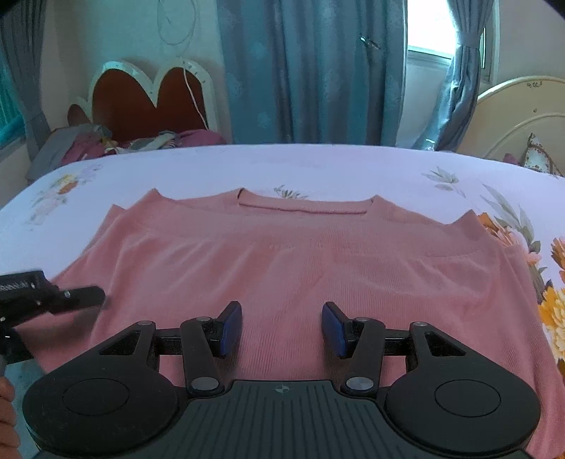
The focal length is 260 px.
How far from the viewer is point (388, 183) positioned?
0.34 metres

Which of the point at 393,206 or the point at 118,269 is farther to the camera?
the point at 393,206

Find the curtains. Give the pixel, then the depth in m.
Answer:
(311, 71), 1.023 m

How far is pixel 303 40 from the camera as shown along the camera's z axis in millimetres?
922

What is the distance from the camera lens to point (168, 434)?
1.51 inches

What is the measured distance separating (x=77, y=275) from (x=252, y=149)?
14.24 inches

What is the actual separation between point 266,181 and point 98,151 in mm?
1521

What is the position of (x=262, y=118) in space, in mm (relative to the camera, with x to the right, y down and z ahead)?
(-102, -620, 1200)

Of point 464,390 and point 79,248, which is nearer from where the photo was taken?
point 464,390

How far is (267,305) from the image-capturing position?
0.669ft

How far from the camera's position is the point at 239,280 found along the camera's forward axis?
0.23 m

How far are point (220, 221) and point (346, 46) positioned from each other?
108.6cm

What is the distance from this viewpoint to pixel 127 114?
1.34m

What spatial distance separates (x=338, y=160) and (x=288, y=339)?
30.6cm

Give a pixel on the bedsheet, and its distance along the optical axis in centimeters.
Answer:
(318,166), 38.5 centimeters

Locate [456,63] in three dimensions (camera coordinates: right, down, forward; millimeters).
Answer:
(777, -807, 776)

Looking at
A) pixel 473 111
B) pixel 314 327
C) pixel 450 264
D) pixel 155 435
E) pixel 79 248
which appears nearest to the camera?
pixel 155 435

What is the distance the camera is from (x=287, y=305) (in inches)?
8.02

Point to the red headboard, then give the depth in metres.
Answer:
[141,102], 1.282 metres

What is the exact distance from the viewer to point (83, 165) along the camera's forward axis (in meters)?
0.55
